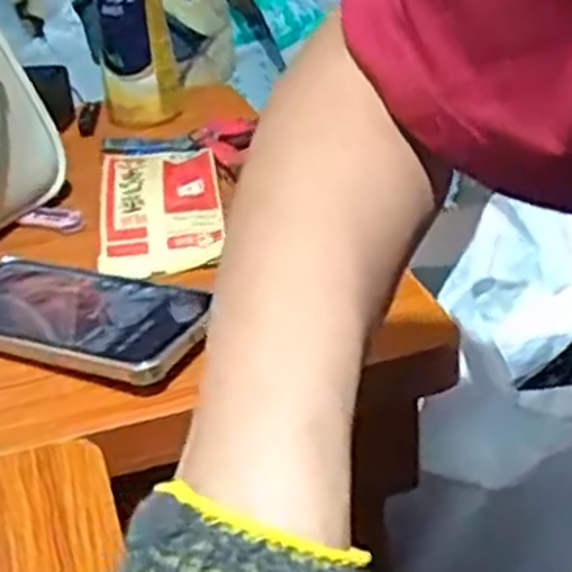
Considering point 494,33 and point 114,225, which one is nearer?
point 494,33

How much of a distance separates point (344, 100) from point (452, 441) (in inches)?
11.38

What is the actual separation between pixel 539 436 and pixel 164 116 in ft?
1.51

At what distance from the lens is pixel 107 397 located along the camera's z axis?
491mm

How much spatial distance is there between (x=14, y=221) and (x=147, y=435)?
0.25 metres

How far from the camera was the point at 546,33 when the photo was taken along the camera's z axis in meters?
0.26

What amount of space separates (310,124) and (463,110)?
1.99 inches

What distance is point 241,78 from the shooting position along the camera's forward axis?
1978 millimetres

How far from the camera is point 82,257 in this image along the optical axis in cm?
64.6

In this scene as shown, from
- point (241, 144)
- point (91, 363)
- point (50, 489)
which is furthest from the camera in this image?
point (241, 144)

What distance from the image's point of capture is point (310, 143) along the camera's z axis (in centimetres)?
31.0

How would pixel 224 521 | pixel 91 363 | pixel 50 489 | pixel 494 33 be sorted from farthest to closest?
pixel 91 363 > pixel 50 489 > pixel 494 33 > pixel 224 521

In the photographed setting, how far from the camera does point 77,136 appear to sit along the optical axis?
32.61 inches

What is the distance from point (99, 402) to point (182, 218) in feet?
0.58

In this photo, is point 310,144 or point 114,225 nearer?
point 310,144

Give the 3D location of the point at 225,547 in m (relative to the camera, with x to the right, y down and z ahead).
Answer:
(-0.014, 0.060, 0.223)

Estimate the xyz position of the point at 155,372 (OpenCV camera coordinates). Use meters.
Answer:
(-0.066, 0.044, 0.485)

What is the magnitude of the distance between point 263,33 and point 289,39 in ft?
0.53

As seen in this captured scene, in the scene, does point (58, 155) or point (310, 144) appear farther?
point (58, 155)

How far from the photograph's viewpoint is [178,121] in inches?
33.14

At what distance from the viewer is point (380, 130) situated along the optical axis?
30.7 centimetres

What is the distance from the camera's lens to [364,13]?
31.5 cm

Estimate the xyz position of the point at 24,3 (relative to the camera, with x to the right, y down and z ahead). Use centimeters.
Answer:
(-54.8, -59.1, 199.0)
